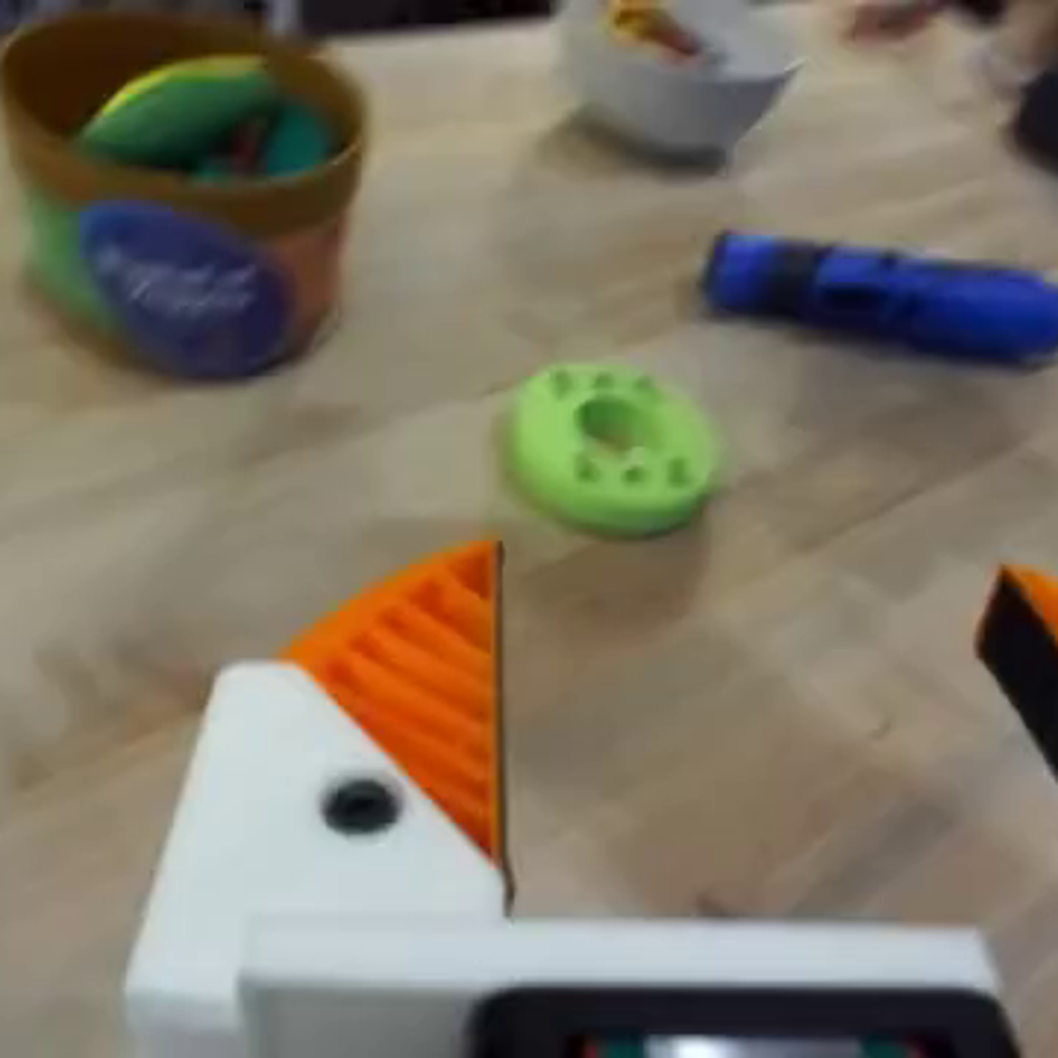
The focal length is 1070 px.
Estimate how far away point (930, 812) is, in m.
0.374
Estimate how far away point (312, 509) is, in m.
0.406
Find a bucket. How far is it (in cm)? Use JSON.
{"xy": [186, 265], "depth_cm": 38.7}
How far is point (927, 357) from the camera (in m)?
0.570
